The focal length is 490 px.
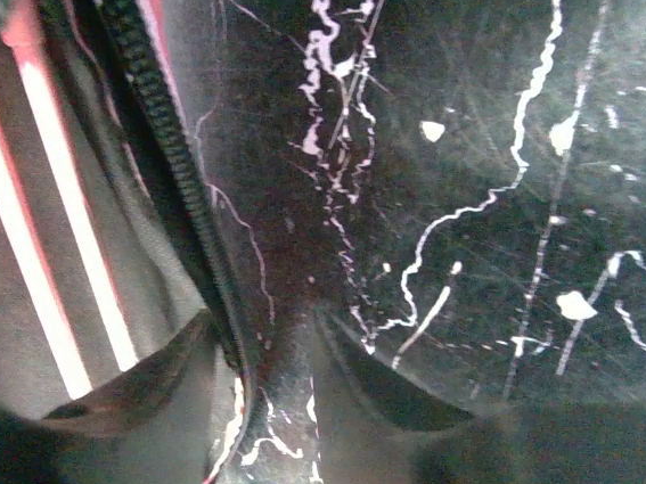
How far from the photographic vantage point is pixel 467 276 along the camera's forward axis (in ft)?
0.404

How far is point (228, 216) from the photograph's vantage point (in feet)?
0.574

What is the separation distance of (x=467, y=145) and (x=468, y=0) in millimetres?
29

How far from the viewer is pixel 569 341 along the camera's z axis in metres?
0.113

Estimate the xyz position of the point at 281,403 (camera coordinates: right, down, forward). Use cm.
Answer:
(-1.7, 6.5, 19.5)

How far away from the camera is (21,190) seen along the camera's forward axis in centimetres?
15.0

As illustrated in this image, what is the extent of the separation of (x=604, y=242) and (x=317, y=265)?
78 mm

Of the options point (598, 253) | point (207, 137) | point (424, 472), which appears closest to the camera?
point (424, 472)

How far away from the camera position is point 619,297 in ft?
0.340

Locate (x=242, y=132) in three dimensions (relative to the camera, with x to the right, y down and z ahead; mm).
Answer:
(-26, -35, 156)

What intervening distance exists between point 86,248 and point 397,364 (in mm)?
108

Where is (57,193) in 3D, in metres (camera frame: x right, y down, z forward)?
(-0.085, -0.016, 0.150)

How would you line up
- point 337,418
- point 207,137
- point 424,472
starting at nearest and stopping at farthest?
point 424,472, point 337,418, point 207,137

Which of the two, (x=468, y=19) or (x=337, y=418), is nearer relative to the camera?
(x=337, y=418)

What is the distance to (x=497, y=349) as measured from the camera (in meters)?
0.125

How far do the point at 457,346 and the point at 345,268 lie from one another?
0.038 metres

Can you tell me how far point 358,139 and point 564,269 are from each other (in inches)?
2.23

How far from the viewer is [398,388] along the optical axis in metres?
0.087

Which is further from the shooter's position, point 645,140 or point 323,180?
point 323,180

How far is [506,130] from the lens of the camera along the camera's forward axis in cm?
10.6

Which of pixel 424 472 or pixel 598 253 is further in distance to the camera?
pixel 598 253

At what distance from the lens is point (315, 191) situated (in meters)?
0.145

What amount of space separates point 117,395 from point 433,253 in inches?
3.23
